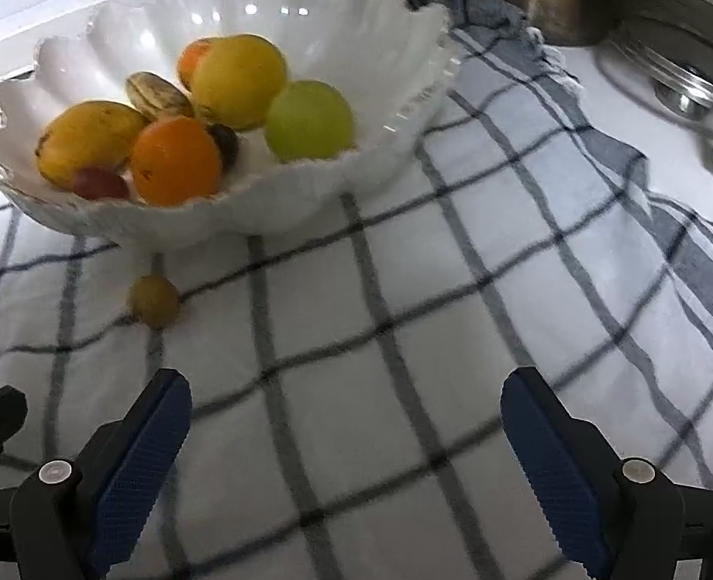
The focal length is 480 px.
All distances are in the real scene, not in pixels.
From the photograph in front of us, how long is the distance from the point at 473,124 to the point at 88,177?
0.233 m

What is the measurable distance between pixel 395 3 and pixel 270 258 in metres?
0.201

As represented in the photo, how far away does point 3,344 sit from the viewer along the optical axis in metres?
0.193

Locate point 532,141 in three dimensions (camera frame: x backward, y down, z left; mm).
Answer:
(-271, -90, -110)

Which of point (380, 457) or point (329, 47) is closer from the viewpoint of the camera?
point (380, 457)

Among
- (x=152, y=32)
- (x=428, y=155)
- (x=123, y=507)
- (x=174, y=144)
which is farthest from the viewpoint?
(x=152, y=32)

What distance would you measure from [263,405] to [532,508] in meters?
0.111

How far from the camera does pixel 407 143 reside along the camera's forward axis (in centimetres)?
20.4

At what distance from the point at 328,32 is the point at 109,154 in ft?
0.594

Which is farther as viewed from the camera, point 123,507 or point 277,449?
point 277,449

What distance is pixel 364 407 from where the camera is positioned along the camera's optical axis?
184 millimetres

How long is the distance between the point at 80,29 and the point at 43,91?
0.208m

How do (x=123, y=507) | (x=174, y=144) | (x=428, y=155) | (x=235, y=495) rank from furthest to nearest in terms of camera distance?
(x=428, y=155) → (x=174, y=144) → (x=235, y=495) → (x=123, y=507)

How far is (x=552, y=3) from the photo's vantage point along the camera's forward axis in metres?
0.349

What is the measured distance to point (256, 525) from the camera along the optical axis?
155mm

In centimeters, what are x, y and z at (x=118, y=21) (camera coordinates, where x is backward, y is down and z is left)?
(-29.5, -20.5, 18.6)

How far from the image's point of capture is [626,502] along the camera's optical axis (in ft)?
0.219

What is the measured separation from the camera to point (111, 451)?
0.080m

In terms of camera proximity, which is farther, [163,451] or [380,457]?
[380,457]

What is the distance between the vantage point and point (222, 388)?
0.615 feet

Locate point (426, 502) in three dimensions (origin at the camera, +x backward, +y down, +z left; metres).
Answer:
(-0.161, 0.078, -0.025)

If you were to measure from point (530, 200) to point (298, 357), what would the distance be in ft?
0.493

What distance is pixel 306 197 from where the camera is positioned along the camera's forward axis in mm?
187
